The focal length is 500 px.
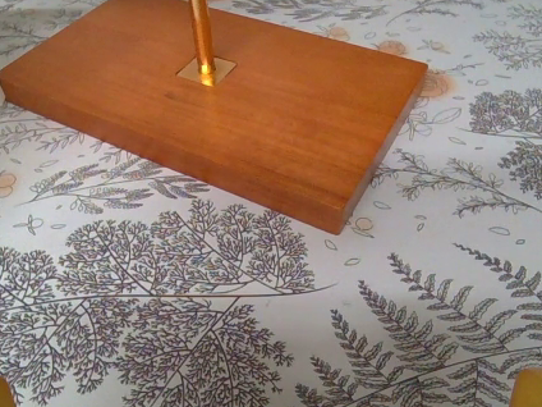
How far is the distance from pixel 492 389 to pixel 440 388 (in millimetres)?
18

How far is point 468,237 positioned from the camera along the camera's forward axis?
0.717ft

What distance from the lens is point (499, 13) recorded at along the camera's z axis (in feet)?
1.14

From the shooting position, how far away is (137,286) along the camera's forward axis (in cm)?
20.2

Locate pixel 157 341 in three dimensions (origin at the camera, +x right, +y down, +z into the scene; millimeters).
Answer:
(-43, 52, 186)

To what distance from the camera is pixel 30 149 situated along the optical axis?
25.9 cm

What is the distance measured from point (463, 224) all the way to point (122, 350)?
15.3 cm

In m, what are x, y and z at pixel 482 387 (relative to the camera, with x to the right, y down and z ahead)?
(0.074, 0.064, 0.175)

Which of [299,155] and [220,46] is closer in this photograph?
[299,155]

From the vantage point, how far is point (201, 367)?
17.9 centimetres

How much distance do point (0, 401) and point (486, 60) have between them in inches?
12.25

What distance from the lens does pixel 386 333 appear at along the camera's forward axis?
7.43 inches

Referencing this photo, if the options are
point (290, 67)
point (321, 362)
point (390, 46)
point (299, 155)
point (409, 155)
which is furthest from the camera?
point (390, 46)

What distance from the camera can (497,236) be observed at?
219 mm

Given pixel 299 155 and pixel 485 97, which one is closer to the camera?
pixel 299 155

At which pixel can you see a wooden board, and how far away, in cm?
(229, 94), 26.0 cm

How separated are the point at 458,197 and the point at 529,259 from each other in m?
0.04

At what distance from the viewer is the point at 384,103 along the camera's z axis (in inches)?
10.00
